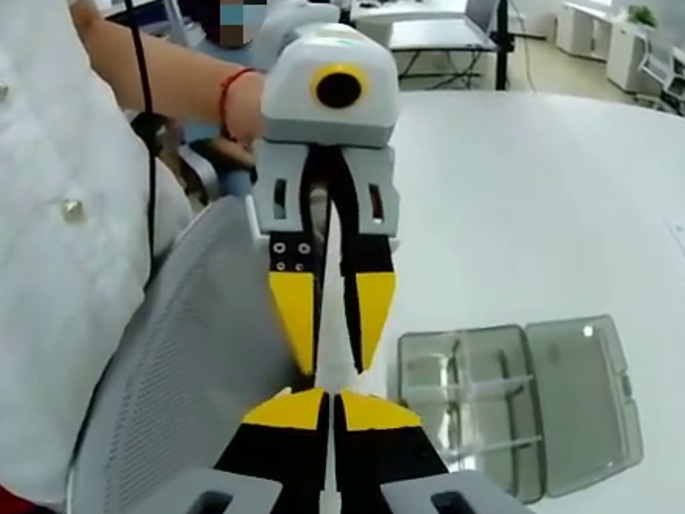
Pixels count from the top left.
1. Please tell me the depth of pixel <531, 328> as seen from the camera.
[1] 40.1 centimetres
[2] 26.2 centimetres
[2]
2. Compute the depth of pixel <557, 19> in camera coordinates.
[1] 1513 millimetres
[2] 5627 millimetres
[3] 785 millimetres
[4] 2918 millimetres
[4]
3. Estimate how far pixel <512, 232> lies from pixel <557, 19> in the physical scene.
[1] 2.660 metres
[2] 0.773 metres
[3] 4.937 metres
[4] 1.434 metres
[3]
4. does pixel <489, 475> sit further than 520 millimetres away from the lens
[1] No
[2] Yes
[1]
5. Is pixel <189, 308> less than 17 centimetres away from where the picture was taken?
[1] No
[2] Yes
[1]
